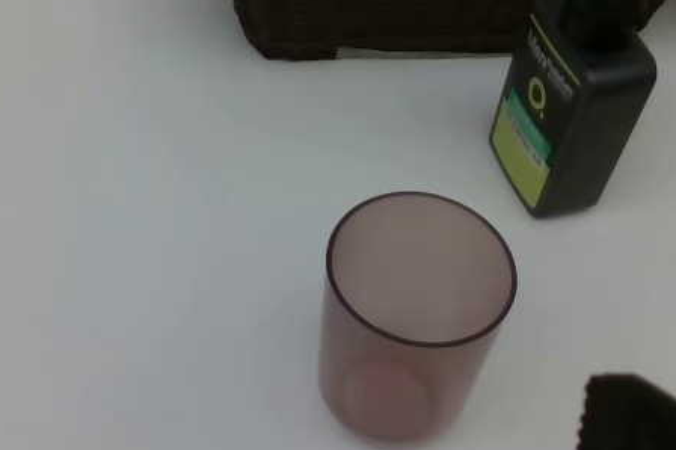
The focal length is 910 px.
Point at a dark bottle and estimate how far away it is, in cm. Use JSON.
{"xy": [569, 114], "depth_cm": 40.7}
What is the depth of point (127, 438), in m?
0.38
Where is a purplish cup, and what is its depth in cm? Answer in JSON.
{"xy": [420, 314], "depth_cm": 39.5}
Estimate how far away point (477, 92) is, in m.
0.52
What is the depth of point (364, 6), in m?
0.50
